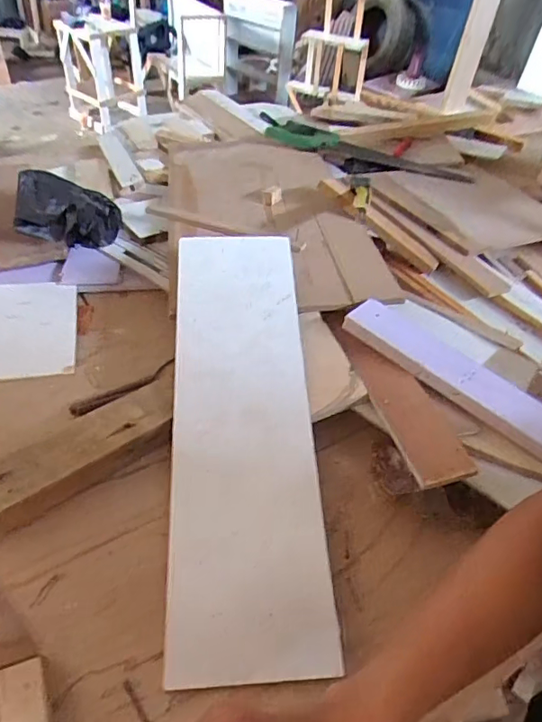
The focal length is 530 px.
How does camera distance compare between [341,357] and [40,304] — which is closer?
[341,357]

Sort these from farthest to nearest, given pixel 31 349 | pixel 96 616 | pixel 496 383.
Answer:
pixel 31 349 → pixel 496 383 → pixel 96 616

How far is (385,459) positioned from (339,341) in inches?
6.08

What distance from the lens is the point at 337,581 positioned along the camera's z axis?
1.658ft

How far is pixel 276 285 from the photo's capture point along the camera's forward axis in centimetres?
67.7

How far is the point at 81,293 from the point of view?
0.767 meters

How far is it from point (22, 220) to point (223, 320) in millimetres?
315

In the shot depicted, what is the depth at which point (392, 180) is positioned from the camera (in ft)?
3.498

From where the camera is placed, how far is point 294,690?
0.430 m

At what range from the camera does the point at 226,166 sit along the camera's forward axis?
1090 mm

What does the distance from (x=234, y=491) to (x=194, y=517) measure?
0.046 meters

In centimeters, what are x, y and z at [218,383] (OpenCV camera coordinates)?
(-5.9, 2.6, 58.7)

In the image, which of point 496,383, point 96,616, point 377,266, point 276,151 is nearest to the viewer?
point 96,616

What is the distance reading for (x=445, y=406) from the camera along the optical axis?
0.591 meters

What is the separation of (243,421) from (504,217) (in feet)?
2.426

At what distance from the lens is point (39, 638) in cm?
44.2

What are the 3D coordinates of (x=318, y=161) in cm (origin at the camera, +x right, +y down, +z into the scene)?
(9.8, -41.3, 109.0)

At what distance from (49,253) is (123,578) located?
1.587 feet

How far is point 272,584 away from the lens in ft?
1.577

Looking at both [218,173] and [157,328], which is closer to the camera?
[157,328]

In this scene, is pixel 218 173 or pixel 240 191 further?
pixel 218 173

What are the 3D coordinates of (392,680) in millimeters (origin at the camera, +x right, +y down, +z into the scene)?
(76, 200, 329)

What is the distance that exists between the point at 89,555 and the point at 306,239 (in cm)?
51.9
